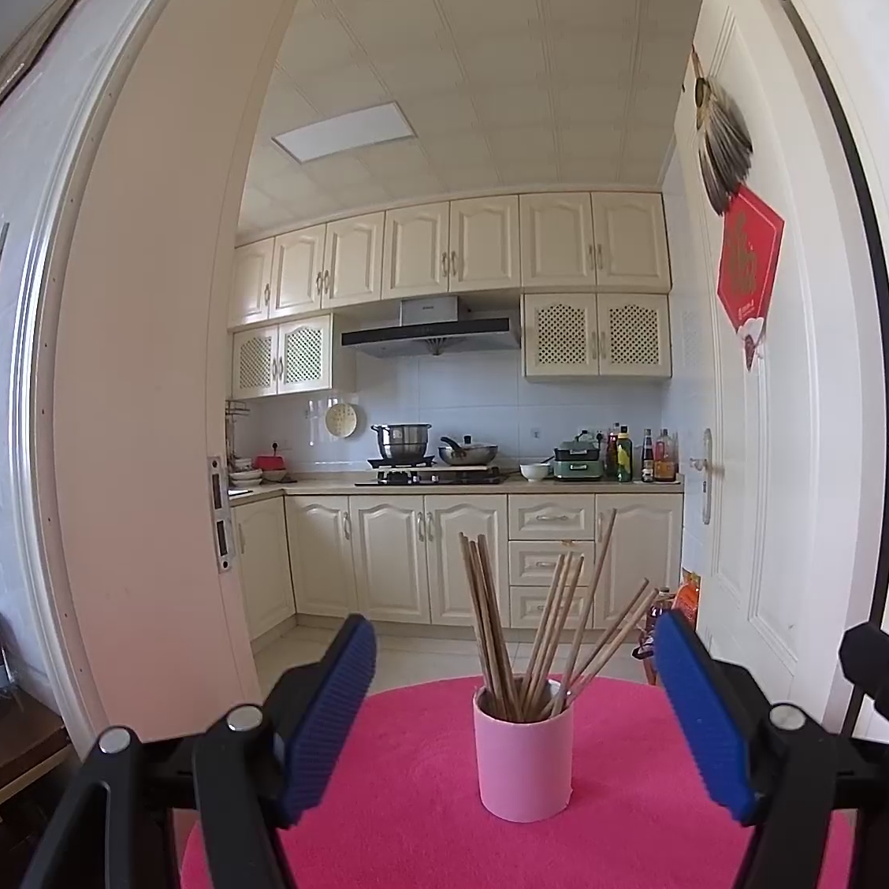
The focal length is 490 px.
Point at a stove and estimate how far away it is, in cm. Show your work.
Pixel: (392, 475)
Endpoints: (376, 472), (499, 470)
Apparent size = sqrt((499 - 376)^2 + (472 - 470)^2) = 123 px
Real size ≈ 66.2 cm
Distance from the camera = focal length * real size / apparent size = 490 * 66.2 / 123 = 263.7 cm
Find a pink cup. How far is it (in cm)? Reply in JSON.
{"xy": [523, 760], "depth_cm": 33.7}
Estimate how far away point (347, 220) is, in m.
2.37
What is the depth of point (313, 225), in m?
2.40
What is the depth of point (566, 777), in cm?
36.2
